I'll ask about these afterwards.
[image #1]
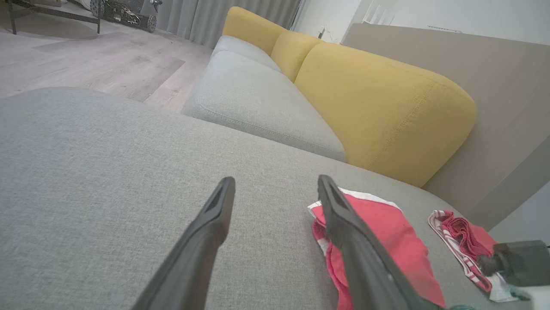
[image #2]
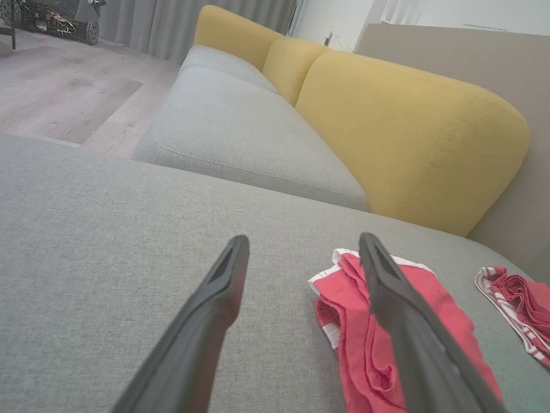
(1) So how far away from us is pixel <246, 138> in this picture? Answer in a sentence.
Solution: That's 67 centimetres.
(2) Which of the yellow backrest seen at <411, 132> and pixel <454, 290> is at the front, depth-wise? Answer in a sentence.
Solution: The closer one is pixel <454, 290>.
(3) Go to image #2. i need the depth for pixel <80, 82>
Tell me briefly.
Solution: Maybe 171 centimetres.
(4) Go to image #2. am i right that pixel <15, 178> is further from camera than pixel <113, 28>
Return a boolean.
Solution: False
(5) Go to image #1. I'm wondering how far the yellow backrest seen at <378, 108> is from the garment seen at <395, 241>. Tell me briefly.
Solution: Just about 59 centimetres.
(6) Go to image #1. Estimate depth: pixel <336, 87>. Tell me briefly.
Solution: Around 101 centimetres.
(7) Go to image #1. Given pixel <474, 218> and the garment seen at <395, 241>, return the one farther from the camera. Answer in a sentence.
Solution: The farther one is pixel <474, 218>.
